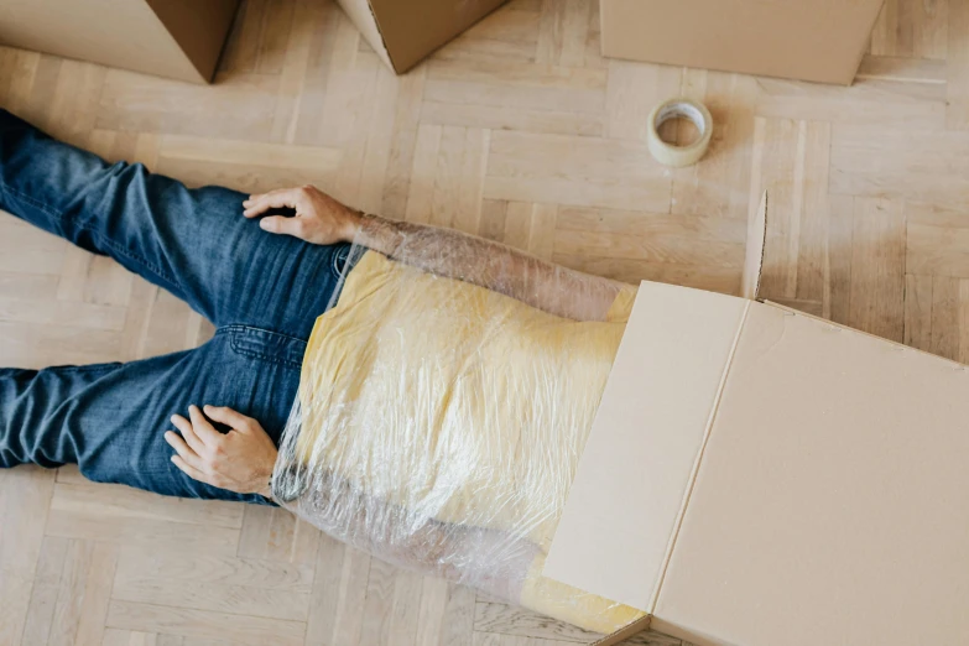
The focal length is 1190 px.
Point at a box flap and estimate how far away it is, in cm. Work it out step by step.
Pixel: (645, 443)
Edges: (595, 592), (697, 290)
Size in the image = sqrt((697 - 595)**2 + (592 - 290)**2) = 319 px
Real size ~ 35.7 cm
Depth = focal length * real size / size in the image = 1190 * 35.7 / 319 = 133.2 cm
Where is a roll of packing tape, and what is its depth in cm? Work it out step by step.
Pixel: (671, 149)
Edges: (668, 165), (692, 100)
Size in the image = sqrt((692 - 668)**2 + (165 - 100)**2) = 69 px
Real size ~ 11.2 cm
Depth = focal length * real size / size in the image = 1190 * 11.2 / 69 = 193.2 cm
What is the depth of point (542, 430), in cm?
152.9
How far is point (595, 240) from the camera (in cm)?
198.0
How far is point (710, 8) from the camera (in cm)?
183.2
